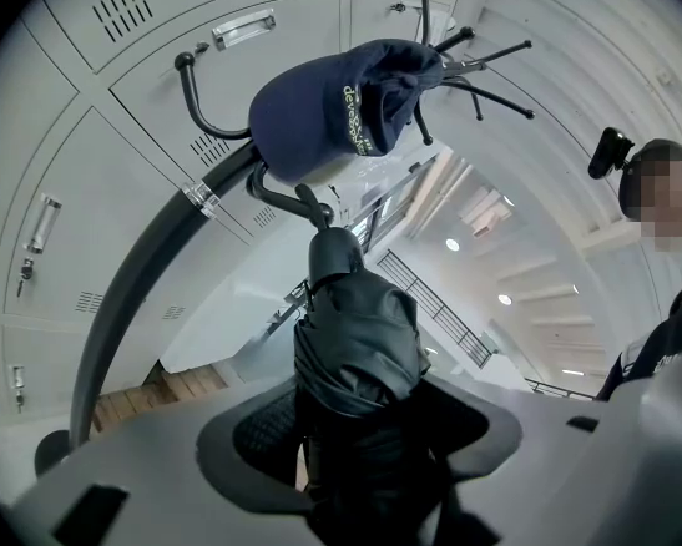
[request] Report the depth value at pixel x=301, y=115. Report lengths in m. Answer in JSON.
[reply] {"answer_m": 0.16}
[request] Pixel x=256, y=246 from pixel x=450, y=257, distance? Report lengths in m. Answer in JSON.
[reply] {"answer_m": 6.40}
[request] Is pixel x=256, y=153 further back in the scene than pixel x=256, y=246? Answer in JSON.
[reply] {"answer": false}
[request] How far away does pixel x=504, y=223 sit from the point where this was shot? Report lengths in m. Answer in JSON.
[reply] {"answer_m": 3.56}
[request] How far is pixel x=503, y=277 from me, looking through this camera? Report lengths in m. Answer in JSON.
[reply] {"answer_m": 4.52}
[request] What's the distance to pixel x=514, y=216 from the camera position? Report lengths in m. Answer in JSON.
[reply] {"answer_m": 3.22}
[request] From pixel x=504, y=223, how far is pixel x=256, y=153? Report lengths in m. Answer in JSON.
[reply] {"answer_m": 5.37}
